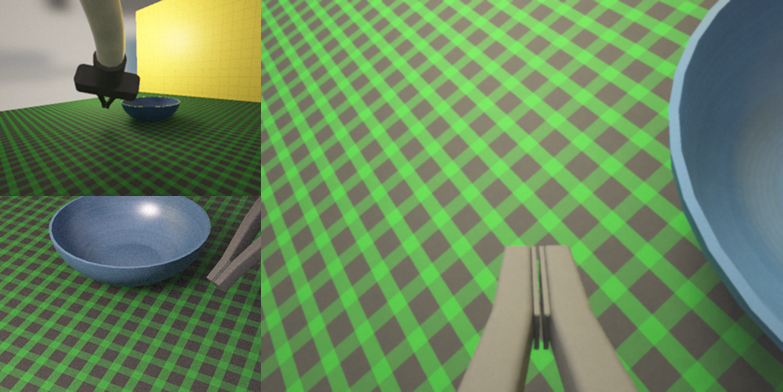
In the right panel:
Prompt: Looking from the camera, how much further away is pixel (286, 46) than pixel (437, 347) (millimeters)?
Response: 132 mm

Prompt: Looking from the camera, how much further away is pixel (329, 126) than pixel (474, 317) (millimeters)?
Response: 75 mm

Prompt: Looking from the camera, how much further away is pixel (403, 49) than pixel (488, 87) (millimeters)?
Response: 35 mm

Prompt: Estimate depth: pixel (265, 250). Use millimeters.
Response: 187 mm

